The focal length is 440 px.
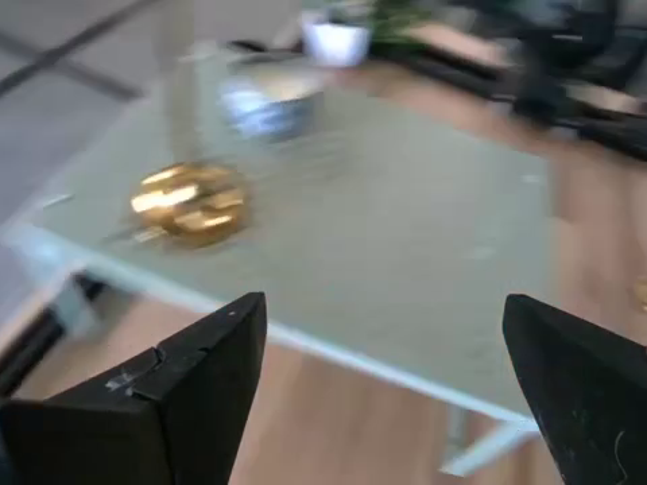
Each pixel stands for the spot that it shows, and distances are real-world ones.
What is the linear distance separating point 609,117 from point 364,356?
2.209 feet

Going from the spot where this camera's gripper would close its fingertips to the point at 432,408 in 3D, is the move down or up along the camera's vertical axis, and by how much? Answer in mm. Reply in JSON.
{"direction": "down", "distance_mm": 127}

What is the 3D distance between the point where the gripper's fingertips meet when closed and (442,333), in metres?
0.157

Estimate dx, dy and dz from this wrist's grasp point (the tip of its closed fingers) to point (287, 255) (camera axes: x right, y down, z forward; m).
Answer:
(-0.038, -0.012, 0.161)

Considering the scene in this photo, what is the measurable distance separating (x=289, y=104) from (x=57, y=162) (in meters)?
1.509

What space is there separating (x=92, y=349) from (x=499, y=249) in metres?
0.329

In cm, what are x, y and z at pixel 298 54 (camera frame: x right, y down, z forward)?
(-3.6, -28.2, 66.0)

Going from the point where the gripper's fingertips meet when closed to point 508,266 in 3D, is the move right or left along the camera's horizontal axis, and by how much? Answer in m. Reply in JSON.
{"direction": "right", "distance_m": 0.111}

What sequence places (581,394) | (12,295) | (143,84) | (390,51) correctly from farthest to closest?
(143,84)
(12,295)
(390,51)
(581,394)

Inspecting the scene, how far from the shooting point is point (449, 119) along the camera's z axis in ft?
2.103

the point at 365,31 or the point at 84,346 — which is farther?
the point at 365,31

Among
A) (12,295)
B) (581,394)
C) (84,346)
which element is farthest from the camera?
(12,295)

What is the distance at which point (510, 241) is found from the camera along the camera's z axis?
1.002ft

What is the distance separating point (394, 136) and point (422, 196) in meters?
0.064

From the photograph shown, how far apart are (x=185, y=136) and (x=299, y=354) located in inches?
8.10

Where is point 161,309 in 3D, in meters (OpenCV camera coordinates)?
(-0.144, 0.060, 0.397)

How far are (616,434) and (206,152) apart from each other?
0.956ft

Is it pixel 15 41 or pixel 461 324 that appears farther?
pixel 15 41

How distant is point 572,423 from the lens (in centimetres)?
7.7

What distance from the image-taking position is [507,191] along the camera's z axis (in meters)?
0.335

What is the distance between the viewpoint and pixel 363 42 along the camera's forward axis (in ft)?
2.145

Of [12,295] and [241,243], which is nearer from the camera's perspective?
[241,243]

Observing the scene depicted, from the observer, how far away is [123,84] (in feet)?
6.000

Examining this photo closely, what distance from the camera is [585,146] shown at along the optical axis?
0.659 m

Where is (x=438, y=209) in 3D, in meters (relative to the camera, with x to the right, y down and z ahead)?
(0.084, -0.024, 0.312)

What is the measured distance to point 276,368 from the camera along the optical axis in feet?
1.250

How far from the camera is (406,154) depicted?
13.49 inches
